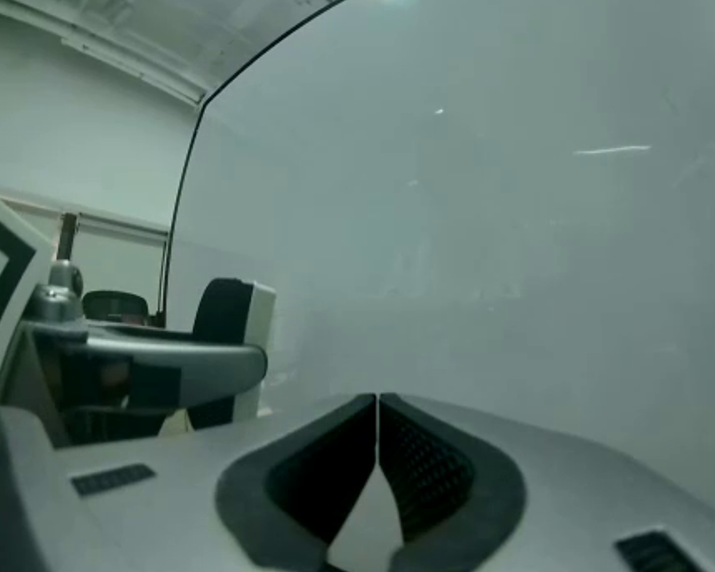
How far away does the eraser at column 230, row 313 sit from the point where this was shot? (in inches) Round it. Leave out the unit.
6
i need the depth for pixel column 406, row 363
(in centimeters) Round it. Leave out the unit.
19
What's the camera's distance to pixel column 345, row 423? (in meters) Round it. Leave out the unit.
0.08
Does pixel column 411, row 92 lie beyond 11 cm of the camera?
Yes
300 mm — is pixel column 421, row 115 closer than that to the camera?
Yes
